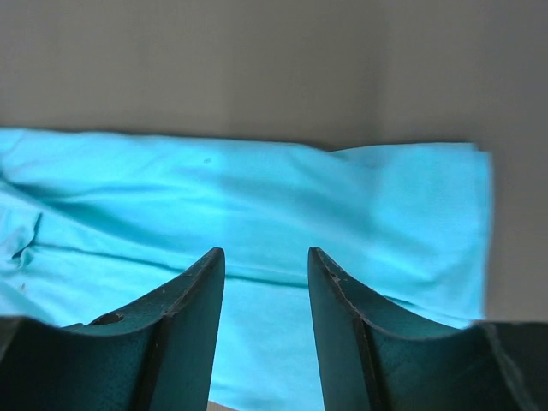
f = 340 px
* **the turquoise cloth at pixel (258, 197) distance to camera:** 22.6 cm
* **Distance (the surface at (260, 296), the turquoise cloth at pixel (258, 197)):** 7.5 cm
* **closest between the surface at (103, 199) and the surface at (202, 272):** the surface at (202, 272)
